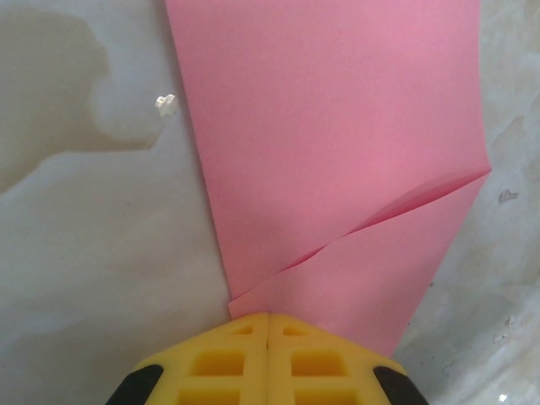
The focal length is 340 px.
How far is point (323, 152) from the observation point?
87 millimetres

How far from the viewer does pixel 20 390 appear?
6.7 centimetres

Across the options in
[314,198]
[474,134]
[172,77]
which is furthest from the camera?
[474,134]

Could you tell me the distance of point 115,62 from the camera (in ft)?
0.20

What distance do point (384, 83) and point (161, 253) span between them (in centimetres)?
7.1

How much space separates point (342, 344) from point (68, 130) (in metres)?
0.07

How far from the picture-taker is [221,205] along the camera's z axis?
78 millimetres

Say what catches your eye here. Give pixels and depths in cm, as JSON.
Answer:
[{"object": "tiny white crumb", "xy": [166, 103], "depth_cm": 6.7}]

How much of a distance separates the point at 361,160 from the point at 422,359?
3.70 inches

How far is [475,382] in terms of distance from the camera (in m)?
0.17

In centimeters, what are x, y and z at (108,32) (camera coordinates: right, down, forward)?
(-2.9, -3.0, 5.9)

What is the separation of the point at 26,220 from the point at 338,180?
71 mm

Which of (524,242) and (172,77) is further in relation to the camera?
(524,242)

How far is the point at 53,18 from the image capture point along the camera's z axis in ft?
0.18

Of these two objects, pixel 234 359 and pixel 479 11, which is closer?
pixel 234 359

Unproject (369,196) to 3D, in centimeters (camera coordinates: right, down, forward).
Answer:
(2.9, -0.2, 9.8)

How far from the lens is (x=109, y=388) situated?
0.249ft

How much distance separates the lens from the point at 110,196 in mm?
66
